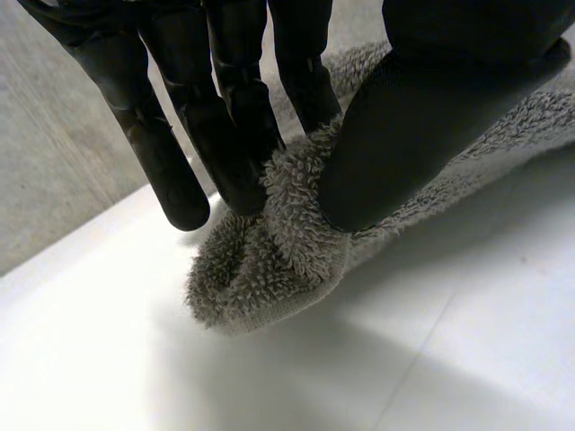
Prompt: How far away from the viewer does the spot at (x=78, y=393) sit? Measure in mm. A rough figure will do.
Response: ~271 millimeters.

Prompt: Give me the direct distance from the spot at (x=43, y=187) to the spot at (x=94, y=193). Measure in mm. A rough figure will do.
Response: ~67 millimeters.

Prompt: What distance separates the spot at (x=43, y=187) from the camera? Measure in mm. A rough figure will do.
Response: ~503 millimeters.

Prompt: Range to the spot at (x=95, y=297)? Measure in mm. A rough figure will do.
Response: ~372 millimeters.

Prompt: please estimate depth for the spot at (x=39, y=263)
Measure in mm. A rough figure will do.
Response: ~472 millimeters.

